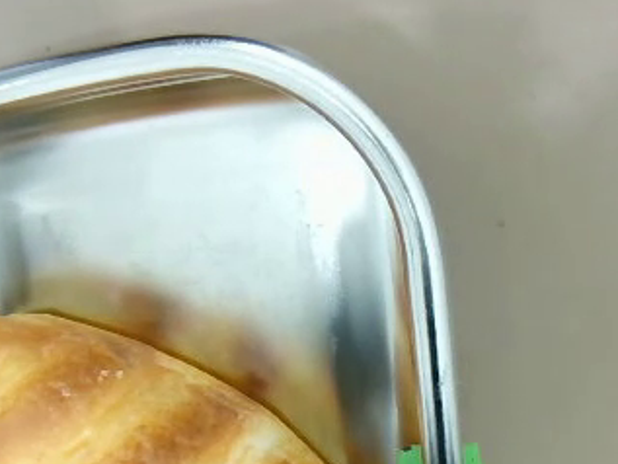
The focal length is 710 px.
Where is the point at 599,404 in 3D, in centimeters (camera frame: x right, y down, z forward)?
(6.3, 3.7, 14.2)

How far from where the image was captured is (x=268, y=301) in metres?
0.141

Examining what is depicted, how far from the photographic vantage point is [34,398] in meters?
0.130

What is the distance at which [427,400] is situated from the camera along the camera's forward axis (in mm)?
115

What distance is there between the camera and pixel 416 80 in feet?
0.434

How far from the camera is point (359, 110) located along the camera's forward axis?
0.364 feet

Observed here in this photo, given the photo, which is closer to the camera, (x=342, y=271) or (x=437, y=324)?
(x=437, y=324)

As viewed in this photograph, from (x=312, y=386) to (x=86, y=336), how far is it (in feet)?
0.158

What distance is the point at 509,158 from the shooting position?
13.2cm

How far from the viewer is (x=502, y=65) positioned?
0.420 ft

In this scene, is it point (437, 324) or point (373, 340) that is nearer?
point (437, 324)

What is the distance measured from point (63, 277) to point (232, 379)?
4.3cm

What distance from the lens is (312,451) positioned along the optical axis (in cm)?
14.2

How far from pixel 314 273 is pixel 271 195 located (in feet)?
0.057

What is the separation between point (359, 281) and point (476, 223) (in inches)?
1.02

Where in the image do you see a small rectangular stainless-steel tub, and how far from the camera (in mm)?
(301, 82), 112 mm

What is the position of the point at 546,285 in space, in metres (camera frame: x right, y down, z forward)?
(0.048, 0.010, 0.138)

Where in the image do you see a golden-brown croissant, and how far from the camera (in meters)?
(145, 457), 0.126 meters
